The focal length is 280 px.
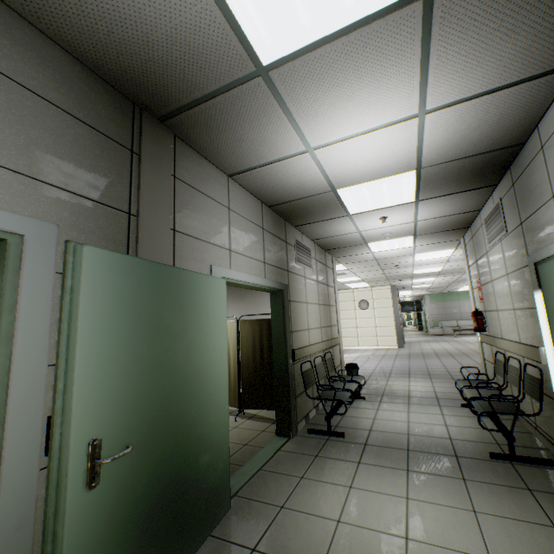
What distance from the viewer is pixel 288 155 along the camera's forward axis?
2.87 meters

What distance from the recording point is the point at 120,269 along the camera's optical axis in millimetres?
1617

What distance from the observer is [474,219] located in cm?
513

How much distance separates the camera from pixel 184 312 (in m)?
2.11

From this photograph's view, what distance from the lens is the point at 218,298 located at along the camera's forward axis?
2.58 meters

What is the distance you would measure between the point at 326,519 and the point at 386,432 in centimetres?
203

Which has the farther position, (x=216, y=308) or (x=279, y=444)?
(x=279, y=444)

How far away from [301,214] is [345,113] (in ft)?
7.03

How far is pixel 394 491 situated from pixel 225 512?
60.9 inches

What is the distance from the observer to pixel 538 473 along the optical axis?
8.98 ft

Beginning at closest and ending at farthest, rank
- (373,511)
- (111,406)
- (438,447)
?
(111,406), (373,511), (438,447)

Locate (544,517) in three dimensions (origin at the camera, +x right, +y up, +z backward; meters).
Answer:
(2.09, -1.87, -2.16)

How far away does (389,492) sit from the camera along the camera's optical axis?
2.57m

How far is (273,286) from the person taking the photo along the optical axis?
153 inches

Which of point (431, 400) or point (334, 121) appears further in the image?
point (431, 400)

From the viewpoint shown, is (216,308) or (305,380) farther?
(305,380)

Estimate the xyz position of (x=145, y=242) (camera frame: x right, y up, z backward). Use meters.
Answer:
(-0.96, 0.25, -2.03)

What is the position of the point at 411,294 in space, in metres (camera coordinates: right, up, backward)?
(10.83, -1.43, -22.28)

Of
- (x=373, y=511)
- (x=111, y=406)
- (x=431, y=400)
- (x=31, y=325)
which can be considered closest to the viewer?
(x=31, y=325)

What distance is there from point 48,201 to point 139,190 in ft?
2.04

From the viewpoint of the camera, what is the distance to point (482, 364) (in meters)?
5.84

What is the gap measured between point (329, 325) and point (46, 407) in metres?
5.58

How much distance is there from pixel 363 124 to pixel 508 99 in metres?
1.14
